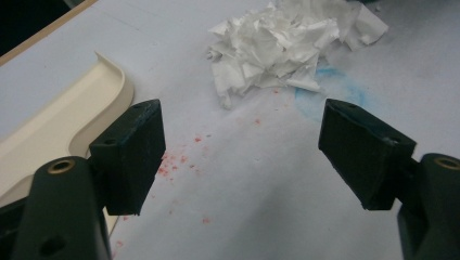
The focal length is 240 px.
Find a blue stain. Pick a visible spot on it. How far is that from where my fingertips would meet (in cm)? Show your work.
Where the fingertips would meet: at (240, 120), depth ~ 10.8 cm
Blue stain: at (341, 88), depth ~ 16.5 cm
Forward = object depth - fingertip depth = 16.5 - 10.8 = 5.7 cm
Right of the fingertips ~ 7.4 cm
Down from the fingertips ~ -2.5 cm
Distance = sqrt(forward**2 + right**2 + down**2) = sqrt(5.7**2 + 7.4**2 + (-2.5)**2) = 9.7 cm
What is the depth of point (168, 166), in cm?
16.7
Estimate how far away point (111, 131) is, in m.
0.082
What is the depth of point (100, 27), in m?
0.315
